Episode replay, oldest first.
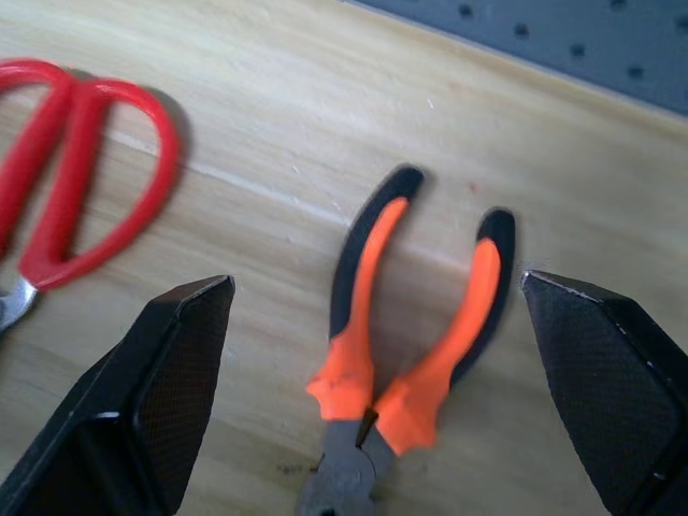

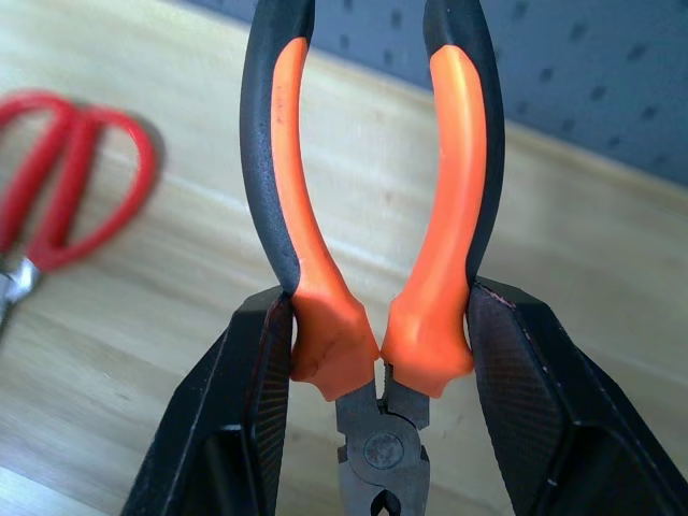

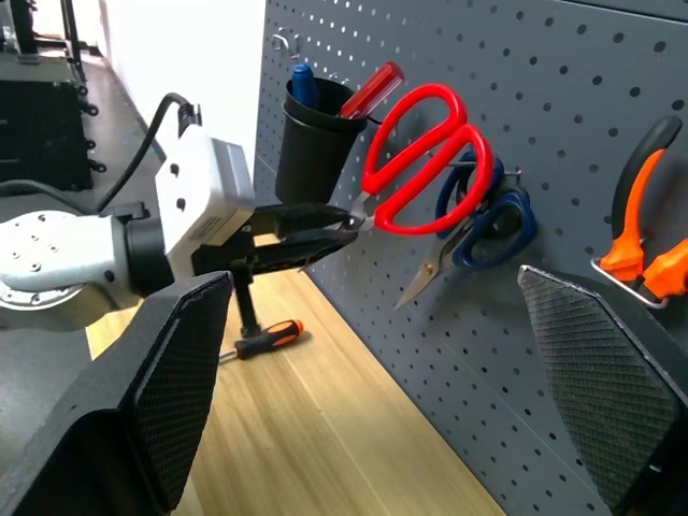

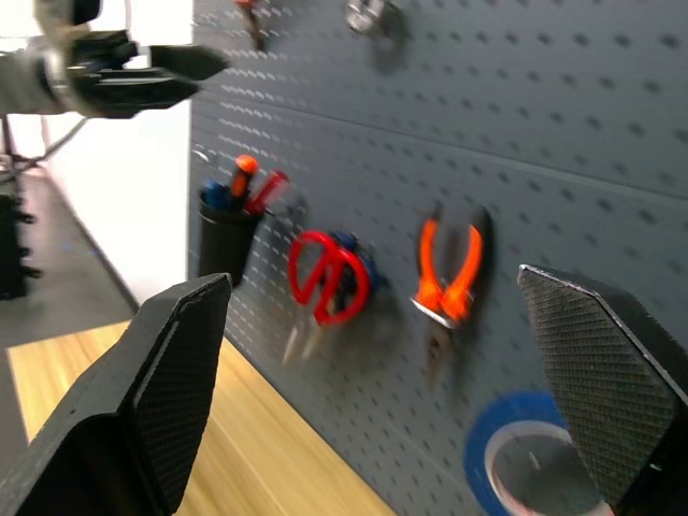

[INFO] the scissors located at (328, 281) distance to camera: 423 millimetres.
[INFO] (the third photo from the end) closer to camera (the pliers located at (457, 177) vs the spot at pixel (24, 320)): The pliers located at (457, 177).
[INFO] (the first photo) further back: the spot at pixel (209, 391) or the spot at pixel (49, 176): The spot at pixel (49, 176).
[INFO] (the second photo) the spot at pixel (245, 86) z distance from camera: 87 millimetres.
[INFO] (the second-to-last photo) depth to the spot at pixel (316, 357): 509 millimetres.
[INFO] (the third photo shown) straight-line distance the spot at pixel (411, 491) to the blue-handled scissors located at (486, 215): 264 millimetres.
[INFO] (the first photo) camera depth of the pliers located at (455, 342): 136 millimetres.
